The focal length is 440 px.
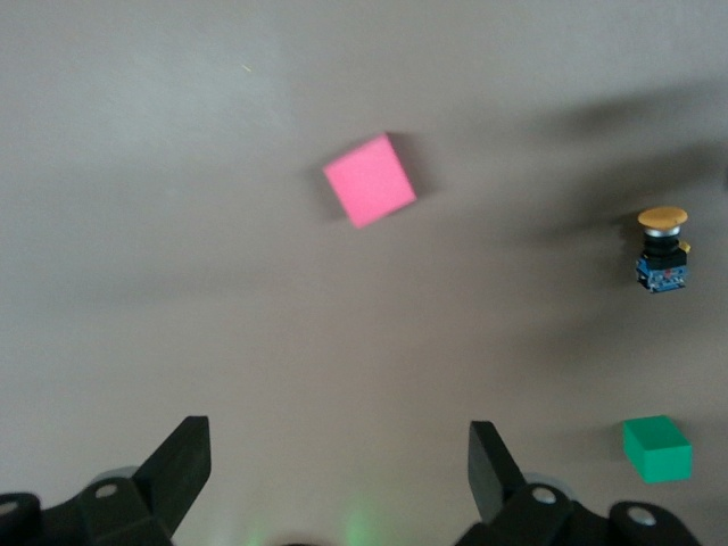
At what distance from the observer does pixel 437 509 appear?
0.598 meters

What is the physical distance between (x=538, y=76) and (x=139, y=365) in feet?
1.769

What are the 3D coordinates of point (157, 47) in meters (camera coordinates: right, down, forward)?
(-0.193, -0.212, 0.401)

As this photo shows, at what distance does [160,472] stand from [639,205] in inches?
18.55

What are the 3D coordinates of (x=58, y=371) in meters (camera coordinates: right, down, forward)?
(-0.386, 0.117, 0.545)

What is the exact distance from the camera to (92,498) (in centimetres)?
10.1

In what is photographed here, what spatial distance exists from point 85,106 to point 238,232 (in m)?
0.186

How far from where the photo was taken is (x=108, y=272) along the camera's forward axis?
490 mm

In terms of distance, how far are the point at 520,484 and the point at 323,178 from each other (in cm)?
36.9

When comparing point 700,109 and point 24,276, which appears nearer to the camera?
point 700,109

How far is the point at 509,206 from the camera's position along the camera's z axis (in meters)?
0.440

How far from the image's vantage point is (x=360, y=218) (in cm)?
39.2

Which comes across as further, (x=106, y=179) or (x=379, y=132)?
(x=106, y=179)

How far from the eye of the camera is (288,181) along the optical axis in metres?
0.442

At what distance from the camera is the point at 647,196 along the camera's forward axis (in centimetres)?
43.0

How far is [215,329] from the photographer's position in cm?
51.0

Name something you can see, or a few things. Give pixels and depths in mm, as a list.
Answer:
- red cube [369, 181]: 379 mm

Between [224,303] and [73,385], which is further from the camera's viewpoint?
[73,385]
